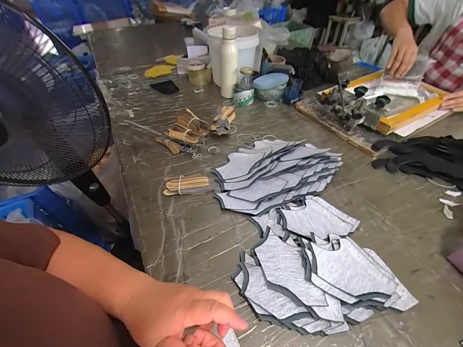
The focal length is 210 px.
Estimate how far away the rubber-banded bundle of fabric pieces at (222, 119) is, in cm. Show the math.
Edges: (228, 106), (218, 135)
Actual span ≈ 10.5 cm
Apparent span = √((228 − 218)² + (135 − 106)²) = 31 px
Distance = focal length × actual span / apparent span = 210 × 10.5 / 31 = 71.1 cm
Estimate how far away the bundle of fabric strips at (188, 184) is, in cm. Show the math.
Edges: (162, 192), (214, 188)
Actual span ≈ 12.9 cm
Apparent span = √((214 − 162)² + (192 − 188)²) = 52 px
Distance = focal length × actual span / apparent span = 210 × 12.9 / 52 = 52.1 cm
